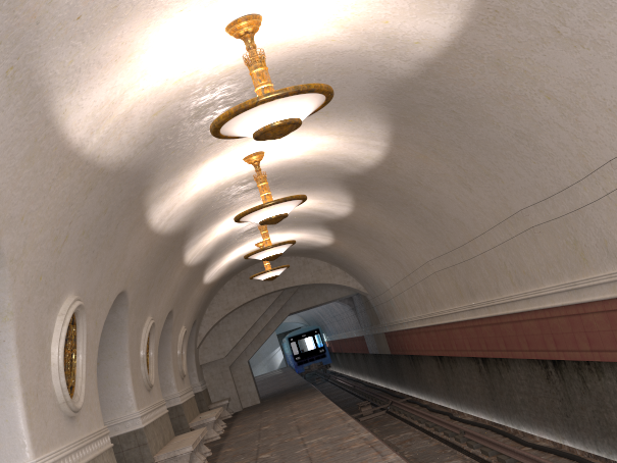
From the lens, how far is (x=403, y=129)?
10.7m

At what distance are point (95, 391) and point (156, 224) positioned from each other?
2.48 meters

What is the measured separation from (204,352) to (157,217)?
15.6 meters

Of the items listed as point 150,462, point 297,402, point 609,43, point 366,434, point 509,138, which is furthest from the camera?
point 297,402

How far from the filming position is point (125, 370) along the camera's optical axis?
43.6 feet

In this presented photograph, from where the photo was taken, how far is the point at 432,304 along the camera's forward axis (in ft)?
59.9

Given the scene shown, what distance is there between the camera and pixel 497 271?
1289cm

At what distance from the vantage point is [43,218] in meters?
7.28

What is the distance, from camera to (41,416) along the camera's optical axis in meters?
7.87

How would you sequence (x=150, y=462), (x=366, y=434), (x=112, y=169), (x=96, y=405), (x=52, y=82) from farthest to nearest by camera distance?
(x=150, y=462) > (x=366, y=434) > (x=96, y=405) > (x=112, y=169) > (x=52, y=82)

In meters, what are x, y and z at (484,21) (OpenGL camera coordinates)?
(1.36, 1.61, -7.20)

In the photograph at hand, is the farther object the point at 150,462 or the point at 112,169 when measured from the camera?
the point at 150,462

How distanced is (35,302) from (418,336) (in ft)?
47.4

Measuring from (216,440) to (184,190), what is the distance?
29.6ft

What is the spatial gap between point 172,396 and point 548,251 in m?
10.9

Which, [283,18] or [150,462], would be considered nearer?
[283,18]

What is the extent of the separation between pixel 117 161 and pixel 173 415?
11.7 m

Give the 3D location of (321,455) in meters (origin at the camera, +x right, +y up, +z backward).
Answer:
(0.17, -2.91, -11.60)

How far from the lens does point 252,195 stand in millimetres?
14874

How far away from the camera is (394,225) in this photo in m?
16.4

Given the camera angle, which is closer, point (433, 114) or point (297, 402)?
point (433, 114)

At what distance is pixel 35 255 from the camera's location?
292 inches

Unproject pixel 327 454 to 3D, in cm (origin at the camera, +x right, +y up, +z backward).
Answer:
(25, -287, -1152)
